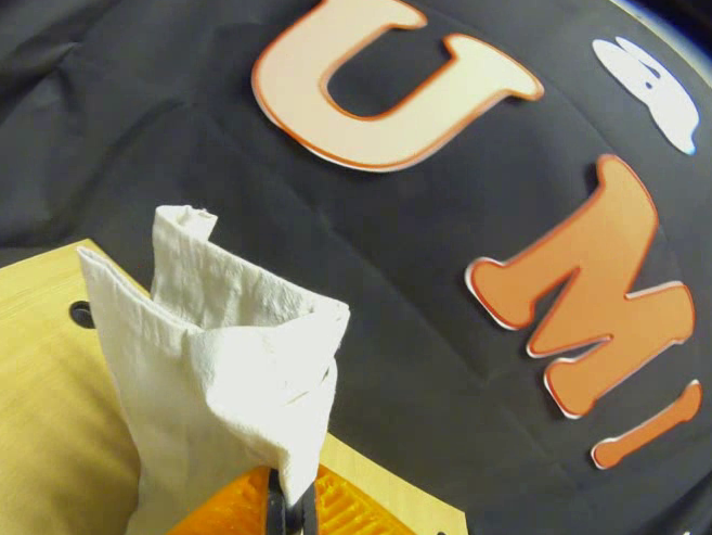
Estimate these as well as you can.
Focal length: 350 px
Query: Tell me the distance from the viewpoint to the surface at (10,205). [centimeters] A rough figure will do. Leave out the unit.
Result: 34
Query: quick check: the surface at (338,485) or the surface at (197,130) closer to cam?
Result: surface at (338,485)
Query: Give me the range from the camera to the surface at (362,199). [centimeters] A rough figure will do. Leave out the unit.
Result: 44
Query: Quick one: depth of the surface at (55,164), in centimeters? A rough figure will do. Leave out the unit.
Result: 37
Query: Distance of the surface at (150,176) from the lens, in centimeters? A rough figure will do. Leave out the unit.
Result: 47
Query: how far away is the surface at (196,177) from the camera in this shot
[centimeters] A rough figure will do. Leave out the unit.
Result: 47
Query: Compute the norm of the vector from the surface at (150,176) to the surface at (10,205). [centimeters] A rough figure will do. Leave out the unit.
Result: 25
